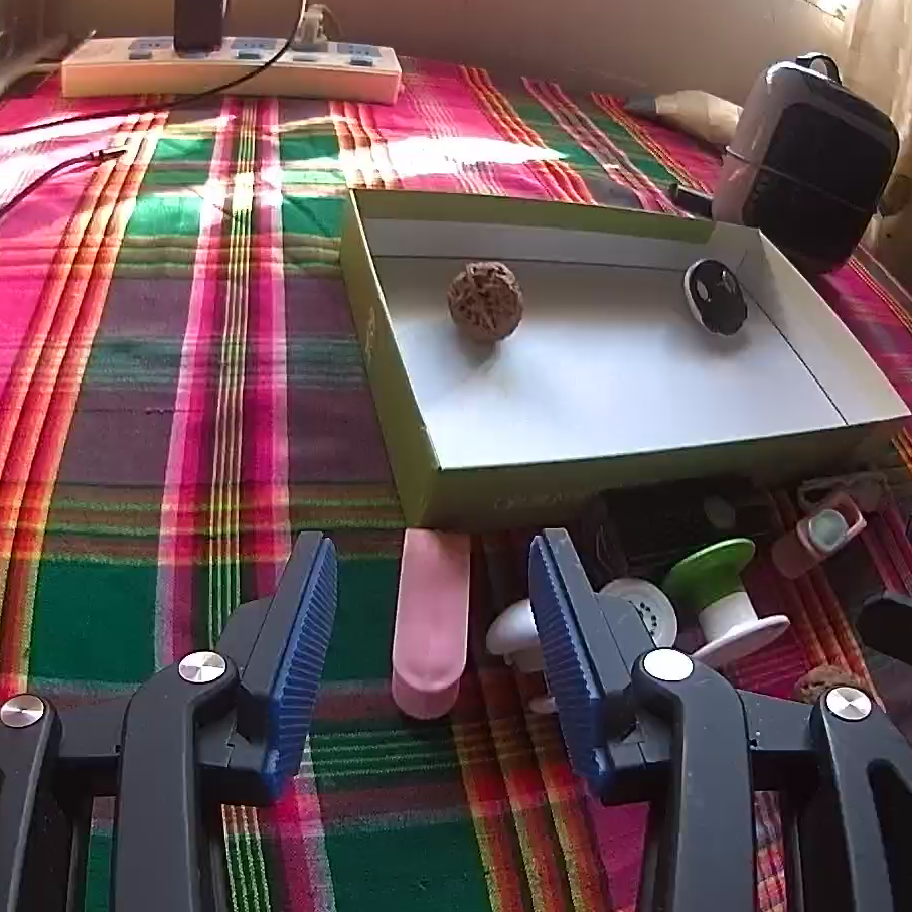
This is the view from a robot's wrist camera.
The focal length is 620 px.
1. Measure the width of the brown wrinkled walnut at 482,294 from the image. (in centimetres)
~2.9cm
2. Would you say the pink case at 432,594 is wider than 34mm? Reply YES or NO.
NO
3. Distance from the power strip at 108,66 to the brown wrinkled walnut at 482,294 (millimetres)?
~340mm
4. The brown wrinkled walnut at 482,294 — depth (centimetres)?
~23.4cm
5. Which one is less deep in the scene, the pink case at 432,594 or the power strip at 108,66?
the pink case
